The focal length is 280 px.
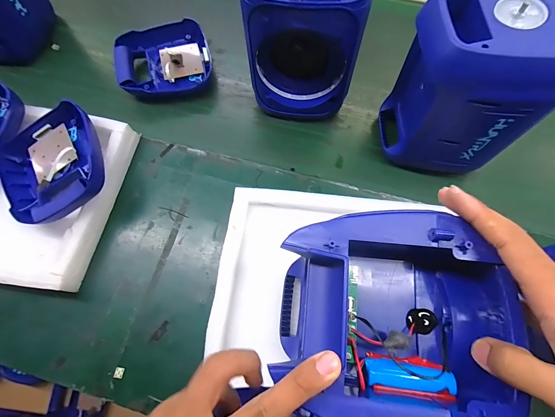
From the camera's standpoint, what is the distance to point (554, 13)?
0.303 m

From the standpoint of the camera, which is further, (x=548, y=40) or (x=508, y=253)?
(x=548, y=40)

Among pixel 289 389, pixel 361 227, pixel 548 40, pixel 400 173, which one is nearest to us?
pixel 289 389

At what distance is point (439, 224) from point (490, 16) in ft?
0.872

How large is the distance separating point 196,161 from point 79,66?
480mm

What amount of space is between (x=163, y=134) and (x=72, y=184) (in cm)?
18.1

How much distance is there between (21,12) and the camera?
56.5 cm

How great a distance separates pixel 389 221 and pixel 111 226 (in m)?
0.442

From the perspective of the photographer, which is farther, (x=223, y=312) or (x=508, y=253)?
(x=223, y=312)

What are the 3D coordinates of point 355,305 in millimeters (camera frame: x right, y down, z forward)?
(68, 85, 247)

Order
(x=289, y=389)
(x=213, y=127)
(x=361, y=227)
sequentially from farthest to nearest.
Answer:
(x=213, y=127) → (x=361, y=227) → (x=289, y=389)

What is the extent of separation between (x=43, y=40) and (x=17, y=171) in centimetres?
35.6

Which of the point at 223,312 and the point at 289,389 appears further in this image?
the point at 223,312

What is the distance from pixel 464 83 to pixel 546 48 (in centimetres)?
7.4

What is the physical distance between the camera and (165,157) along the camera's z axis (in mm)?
511

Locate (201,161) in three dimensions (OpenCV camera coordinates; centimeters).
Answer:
(-13.5, -8.3, 50.1)

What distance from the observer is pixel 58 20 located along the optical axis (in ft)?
2.142

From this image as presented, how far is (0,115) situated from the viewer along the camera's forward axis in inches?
18.69

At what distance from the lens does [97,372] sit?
0.396m

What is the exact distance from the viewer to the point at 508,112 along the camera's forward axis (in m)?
0.340

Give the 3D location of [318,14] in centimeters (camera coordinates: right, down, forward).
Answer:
(5.4, -25.5, 36.8)

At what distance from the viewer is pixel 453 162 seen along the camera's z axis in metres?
0.455

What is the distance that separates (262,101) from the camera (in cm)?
51.4
